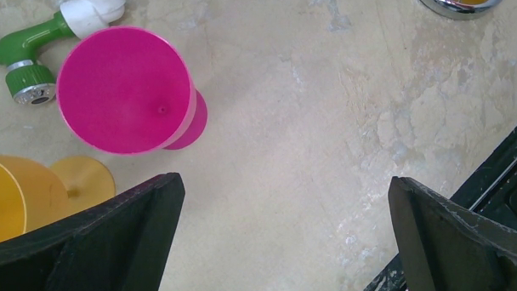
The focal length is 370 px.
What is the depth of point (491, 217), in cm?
44.6
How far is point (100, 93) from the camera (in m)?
0.27
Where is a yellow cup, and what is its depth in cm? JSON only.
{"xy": [6, 196], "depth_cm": 29.0}
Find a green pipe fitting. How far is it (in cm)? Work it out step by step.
Pixel: (11, 52)
Edge pixels: (17, 31), (36, 104)
Size in the image = √((36 − 17)² + (104 − 31)²) = 75 px
Physical size ≈ 7.2 cm
Depth = focal length × physical size ÷ size in the image = 370 × 7.2 ÷ 75 = 35.5 cm
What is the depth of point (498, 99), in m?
0.46
